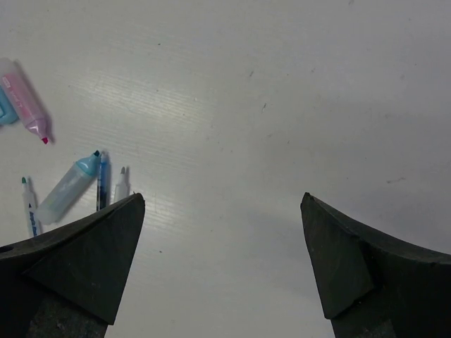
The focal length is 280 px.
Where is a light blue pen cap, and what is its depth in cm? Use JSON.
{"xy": [88, 165], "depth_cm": 29.6}
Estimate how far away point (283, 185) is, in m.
0.284
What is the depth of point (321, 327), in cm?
28.8
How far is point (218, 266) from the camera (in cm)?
29.6
